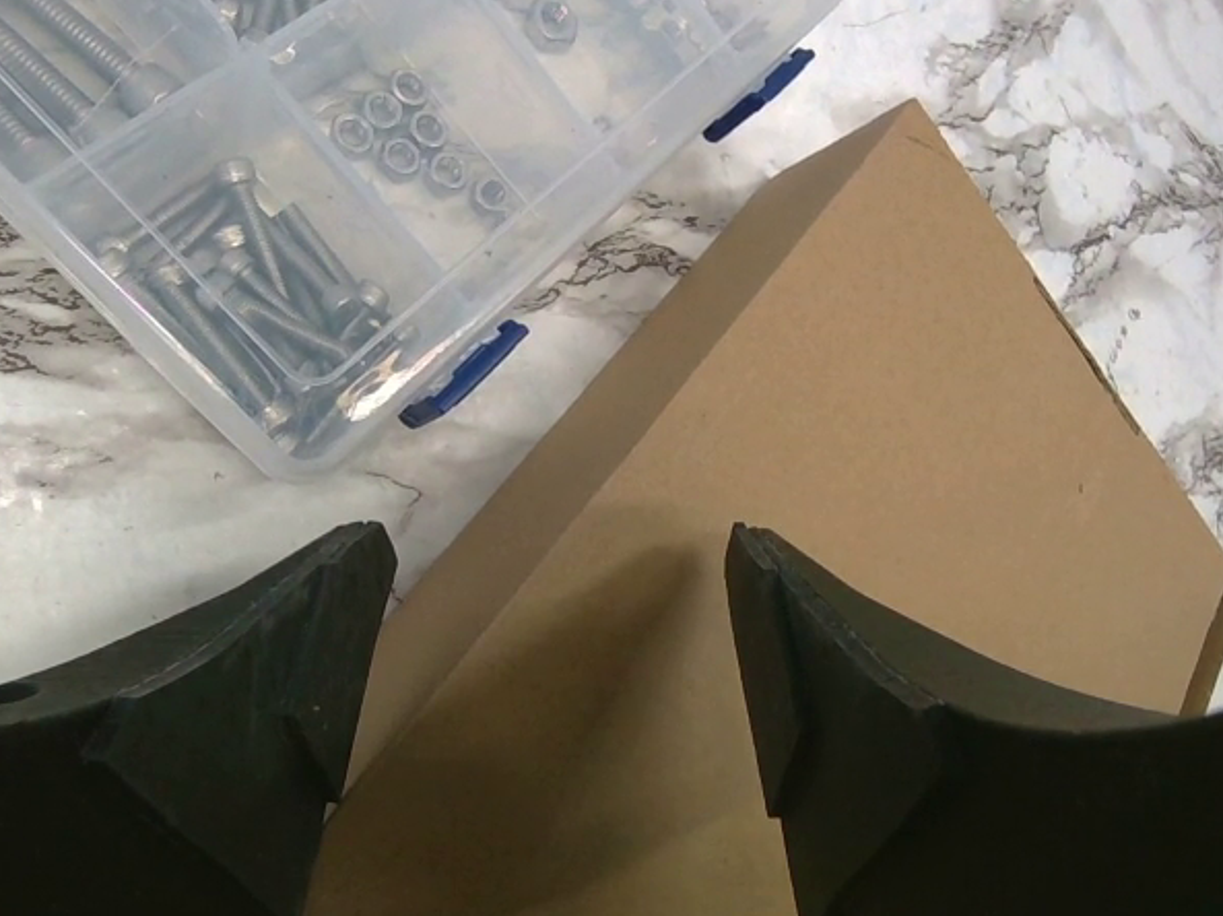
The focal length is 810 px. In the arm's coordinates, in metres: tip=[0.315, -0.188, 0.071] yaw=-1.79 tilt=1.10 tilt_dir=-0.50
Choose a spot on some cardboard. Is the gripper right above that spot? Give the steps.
Cardboard: pixel (861, 382)
Going straight down, the gripper lands at: (553, 545)
Error right in the picture ≈ 0.072 m
Error up in the picture ≈ 0.037 m
Picture right, in the arm's axes = (cos(yaw), sin(yaw)) = (cos(-1.79), sin(-1.79)) = (-0.217, -0.976)
Picture up, in the arm's axes = (-sin(yaw), cos(yaw)) = (0.976, -0.217)
Move = error right × picture right + error up × picture up = 0.072 × (-0.217, -0.976) + 0.037 × (0.976, -0.217) = (0.020, -0.078) m
Target = tip + move = (0.315, -0.188) + (0.020, -0.078) = (0.335, -0.266) m
Length of the move = √(0.020² + (-0.078)²) = 0.081 m
Lined up (within 0.02 m)? 0.081 ≥ 0.02, so no
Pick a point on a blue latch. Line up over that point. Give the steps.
Blue latch: pixel (792, 67)
Going straight down, the gripper lands at: (553, 545)
Error right in the picture ≈ 0.076 m
Error up in the picture ≈ 0.129 m
Picture right, in the arm's axes = (cos(yaw), sin(yaw)) = (cos(-1.79), sin(-1.79)) = (-0.217, -0.976)
Picture up, in the arm's axes = (-sin(yaw), cos(yaw)) = (0.976, -0.217)
Move = error right × picture right + error up × picture up = 0.076 × (-0.217, -0.976) + 0.129 × (0.976, -0.217) = (0.109, -0.102) m
Target = tip + move = (0.315, -0.188) + (0.109, -0.102) = (0.424, -0.290) m
Length of the move = √(0.109² + (-0.102)²) = 0.149 m
Lined up before moving (within 0.02 m)? 0.149 ≥ 0.02, so no
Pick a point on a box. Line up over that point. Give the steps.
Box: pixel (302, 155)
Going straight down, the gripper lands at: (553, 545)
Error right in the picture ≈ -0.042 m
Error up in the picture ≈ 0.090 m
Picture right, in the arm's axes = (cos(yaw), sin(yaw)) = (cos(-1.79), sin(-1.79)) = (-0.217, -0.976)
Picture up, in the arm's axes = (-sin(yaw), cos(yaw)) = (0.976, -0.217)
Move = error right × picture right + error up × picture up = -0.042 × (-0.217, -0.976) + 0.090 × (0.976, -0.217) = (0.097, 0.021) m
Target = tip + move = (0.315, -0.188) + (0.097, 0.021) = (0.412, -0.167) m
Length of the move = √(0.097² + 0.021²) = 0.099 m
Lined up before moving (within 0.02 m)? 0.099 ≥ 0.02, so no
